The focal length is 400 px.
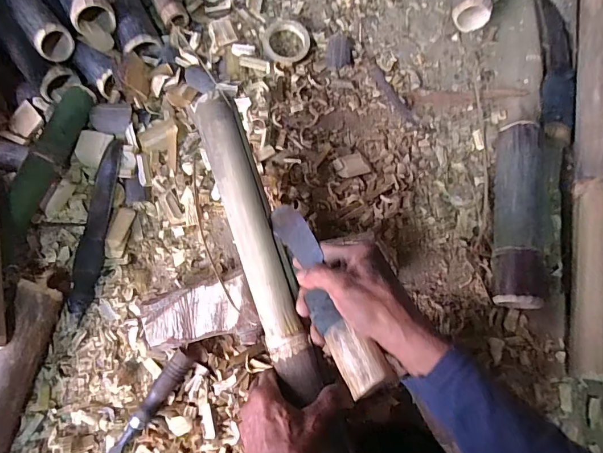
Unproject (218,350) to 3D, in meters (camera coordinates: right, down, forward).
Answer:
(-0.112, 0.167, 0.521)

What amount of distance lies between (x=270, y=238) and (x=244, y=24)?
0.403 metres

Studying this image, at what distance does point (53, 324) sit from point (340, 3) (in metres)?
0.671

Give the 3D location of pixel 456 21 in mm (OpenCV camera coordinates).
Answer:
(243, -323, 674)

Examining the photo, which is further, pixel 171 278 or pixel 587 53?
pixel 587 53

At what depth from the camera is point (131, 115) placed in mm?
597

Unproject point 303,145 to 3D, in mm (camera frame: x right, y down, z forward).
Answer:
(1, -123, 620)

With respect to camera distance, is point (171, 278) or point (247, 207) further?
point (171, 278)

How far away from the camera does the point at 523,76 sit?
66.3 cm

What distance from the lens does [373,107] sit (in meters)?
0.649

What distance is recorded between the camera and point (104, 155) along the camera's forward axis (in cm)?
58.0

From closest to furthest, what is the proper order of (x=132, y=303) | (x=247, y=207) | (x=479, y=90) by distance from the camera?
(x=247, y=207) < (x=132, y=303) < (x=479, y=90)

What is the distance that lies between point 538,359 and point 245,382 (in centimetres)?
38.4

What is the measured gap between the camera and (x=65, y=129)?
1.867ft

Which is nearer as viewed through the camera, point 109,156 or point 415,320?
point 415,320

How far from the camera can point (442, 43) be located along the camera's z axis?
68.6 cm

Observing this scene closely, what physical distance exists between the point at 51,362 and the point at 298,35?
2.026 ft

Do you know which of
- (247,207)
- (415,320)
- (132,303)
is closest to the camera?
(415,320)

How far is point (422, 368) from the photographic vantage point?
0.337 metres

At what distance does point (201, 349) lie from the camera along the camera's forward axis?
51.8 cm

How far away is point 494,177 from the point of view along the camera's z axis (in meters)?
0.604

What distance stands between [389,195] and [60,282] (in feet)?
1.571

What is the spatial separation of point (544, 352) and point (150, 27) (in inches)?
28.67
